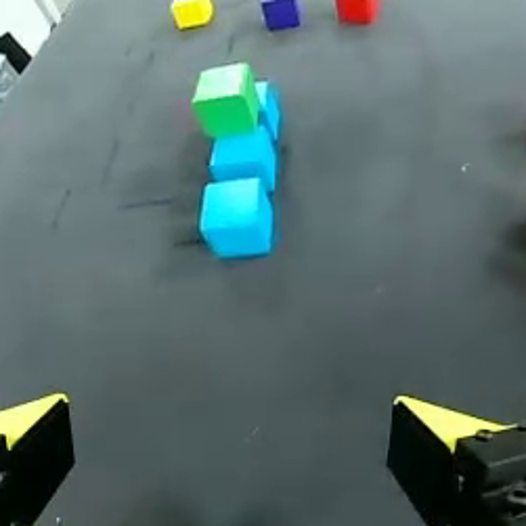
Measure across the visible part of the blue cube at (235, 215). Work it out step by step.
Physical span ≈ 4.0 cm
Opposite edges: (235, 181), (235, 256)
Span in pixels = 256 - 181 = 75 px
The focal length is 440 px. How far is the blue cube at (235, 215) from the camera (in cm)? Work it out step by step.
Distance = focal length * physical span / span in pixels = 440 * 4.0 / 75 = 23.5 cm
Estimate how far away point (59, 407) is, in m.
0.096
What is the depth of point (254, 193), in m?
0.224
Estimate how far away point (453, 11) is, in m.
0.315
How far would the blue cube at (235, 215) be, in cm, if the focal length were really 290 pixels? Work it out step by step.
Distance = focal length * physical span / span in pixels = 290 * 4.0 / 75 = 15.5 cm
